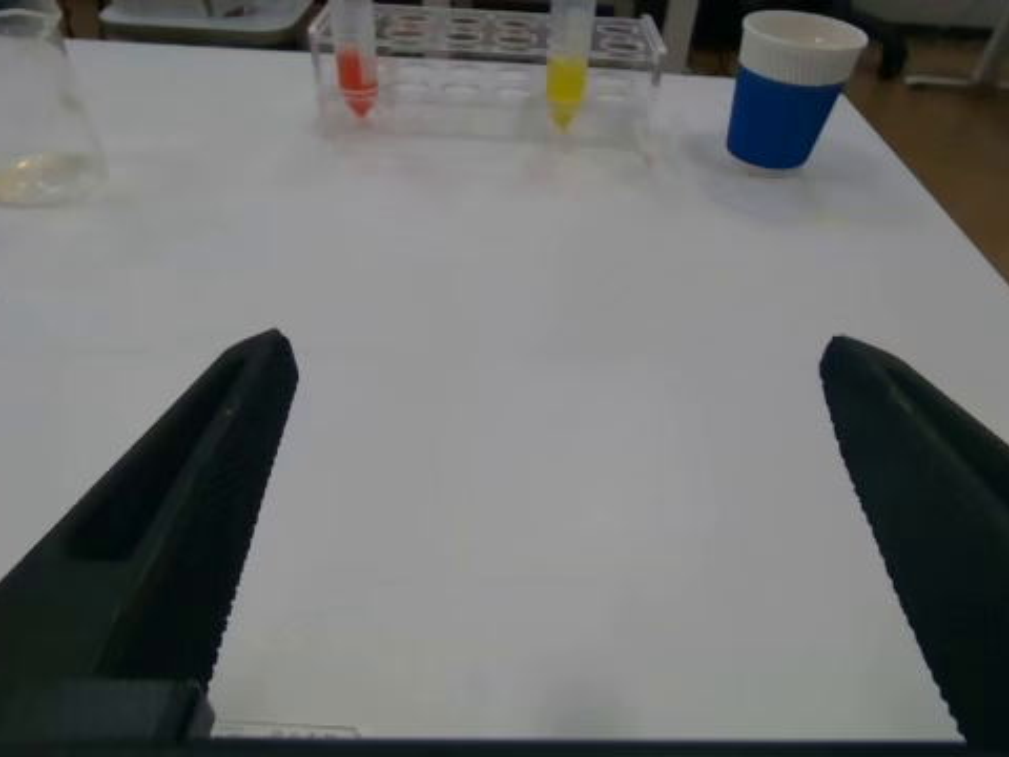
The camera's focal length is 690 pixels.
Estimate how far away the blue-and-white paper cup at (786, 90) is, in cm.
43.7
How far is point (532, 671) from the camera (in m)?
0.228
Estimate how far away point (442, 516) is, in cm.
27.0
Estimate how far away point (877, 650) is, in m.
0.239
